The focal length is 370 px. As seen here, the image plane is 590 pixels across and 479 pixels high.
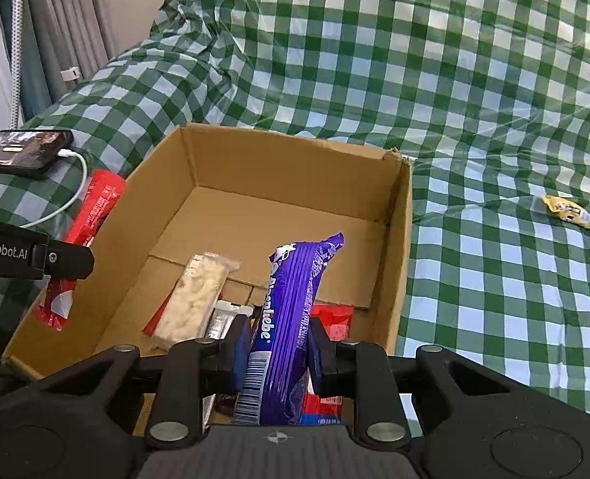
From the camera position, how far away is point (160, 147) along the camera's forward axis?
1.271ft

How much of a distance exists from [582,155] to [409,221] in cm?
49.1

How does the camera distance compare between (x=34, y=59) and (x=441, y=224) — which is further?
(x=34, y=59)

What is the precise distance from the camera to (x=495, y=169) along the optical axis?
0.53 m

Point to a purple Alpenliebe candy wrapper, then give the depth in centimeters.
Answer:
(290, 317), 13.2 centimeters

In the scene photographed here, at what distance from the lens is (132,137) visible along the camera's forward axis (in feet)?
1.43

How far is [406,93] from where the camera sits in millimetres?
574

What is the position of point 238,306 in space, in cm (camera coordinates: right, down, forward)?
(-5.5, 6.6, 35.5)

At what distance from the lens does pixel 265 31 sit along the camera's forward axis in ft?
1.90

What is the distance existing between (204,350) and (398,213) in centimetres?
29.9

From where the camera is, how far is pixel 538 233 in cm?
44.5

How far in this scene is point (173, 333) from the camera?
0.986ft

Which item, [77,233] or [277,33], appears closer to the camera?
[77,233]

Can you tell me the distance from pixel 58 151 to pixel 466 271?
0.49 m

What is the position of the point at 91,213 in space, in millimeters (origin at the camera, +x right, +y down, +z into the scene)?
(-118, -15, 192)

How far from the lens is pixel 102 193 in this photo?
198mm

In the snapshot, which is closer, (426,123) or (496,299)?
(496,299)

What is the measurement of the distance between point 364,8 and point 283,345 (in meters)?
0.60
